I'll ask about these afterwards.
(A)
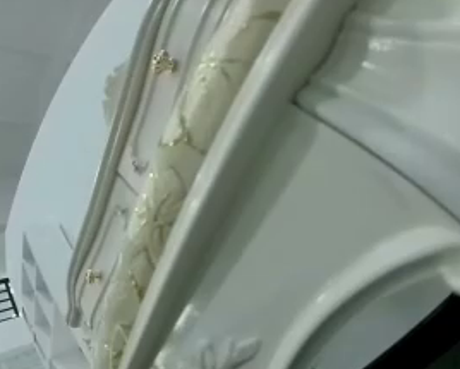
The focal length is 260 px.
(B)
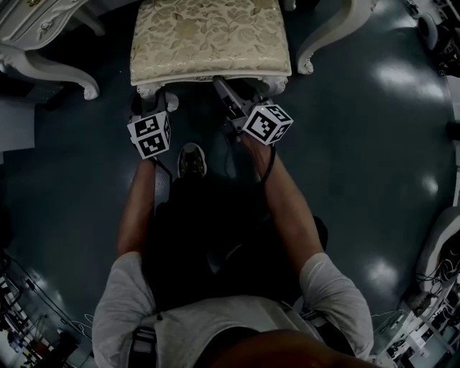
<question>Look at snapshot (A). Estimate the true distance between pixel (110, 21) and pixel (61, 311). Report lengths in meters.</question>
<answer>1.68</answer>
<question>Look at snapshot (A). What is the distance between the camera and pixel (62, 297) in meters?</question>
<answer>1.19</answer>
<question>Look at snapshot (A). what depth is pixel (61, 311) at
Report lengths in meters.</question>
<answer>1.24</answer>
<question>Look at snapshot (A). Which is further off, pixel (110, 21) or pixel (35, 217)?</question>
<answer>pixel (35, 217)</answer>
